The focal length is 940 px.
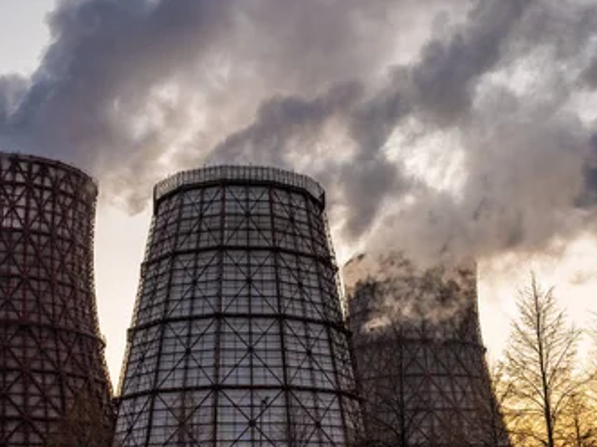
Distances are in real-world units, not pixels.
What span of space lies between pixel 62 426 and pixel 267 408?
40.8 ft

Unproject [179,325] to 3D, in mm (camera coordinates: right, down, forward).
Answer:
(-6599, 5661, 51993)

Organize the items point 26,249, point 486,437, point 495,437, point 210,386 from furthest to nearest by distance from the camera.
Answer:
point 26,249 → point 210,386 → point 486,437 → point 495,437

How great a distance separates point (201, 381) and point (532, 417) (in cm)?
2402

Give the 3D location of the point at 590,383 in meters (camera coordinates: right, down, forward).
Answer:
(10.58, 5.78, 33.67)

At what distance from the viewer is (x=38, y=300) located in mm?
57350

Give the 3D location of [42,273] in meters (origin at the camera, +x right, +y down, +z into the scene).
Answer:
(-15.83, 3.08, 58.16)

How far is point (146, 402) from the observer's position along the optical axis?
50666 millimetres

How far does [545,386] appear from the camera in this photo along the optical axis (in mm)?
28546

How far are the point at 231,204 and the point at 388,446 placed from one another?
993 inches

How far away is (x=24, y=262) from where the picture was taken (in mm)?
57688

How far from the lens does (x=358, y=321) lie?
230ft

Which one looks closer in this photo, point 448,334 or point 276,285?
point 276,285

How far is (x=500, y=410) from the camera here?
31676mm

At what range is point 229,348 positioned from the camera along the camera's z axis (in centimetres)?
5024

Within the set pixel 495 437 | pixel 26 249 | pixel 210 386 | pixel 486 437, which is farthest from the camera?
pixel 26 249

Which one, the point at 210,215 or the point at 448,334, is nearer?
the point at 210,215

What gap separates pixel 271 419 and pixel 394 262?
551 inches

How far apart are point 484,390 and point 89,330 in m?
26.3

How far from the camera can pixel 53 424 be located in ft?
180

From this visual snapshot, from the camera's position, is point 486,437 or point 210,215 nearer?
point 486,437

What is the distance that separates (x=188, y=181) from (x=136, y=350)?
35.8 feet

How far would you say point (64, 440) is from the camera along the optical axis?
4917 cm
